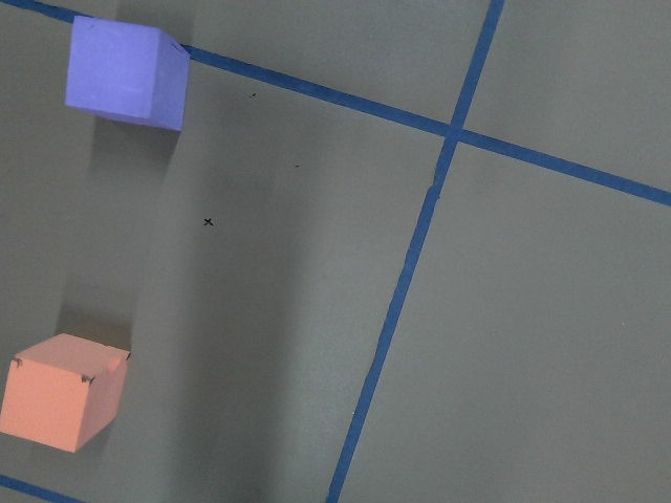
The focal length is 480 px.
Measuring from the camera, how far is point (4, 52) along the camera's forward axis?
387mm

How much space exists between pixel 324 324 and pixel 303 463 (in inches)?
4.82

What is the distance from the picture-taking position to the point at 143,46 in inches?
12.74

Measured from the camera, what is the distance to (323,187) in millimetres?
389

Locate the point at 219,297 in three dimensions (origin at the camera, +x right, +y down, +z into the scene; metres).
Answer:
(-0.097, 0.039, 0.401)

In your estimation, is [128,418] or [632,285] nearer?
[632,285]

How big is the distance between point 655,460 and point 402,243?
0.919 ft

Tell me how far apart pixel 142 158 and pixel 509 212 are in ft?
0.98

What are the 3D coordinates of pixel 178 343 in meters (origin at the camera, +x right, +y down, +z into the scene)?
(-0.132, 0.078, 0.406)

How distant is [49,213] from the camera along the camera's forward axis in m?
0.40

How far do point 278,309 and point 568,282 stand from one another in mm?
236

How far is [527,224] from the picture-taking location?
1.268 ft

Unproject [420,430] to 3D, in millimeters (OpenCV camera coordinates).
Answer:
(70, 151, 406)

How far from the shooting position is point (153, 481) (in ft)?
1.37

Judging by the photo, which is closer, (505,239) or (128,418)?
(505,239)

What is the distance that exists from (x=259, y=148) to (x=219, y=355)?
17.5cm

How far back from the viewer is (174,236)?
0.40 m

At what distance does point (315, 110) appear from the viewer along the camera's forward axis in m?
0.38

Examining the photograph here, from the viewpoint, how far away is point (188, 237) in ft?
1.30

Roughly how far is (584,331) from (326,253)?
219 millimetres

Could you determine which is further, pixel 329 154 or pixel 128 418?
pixel 128 418
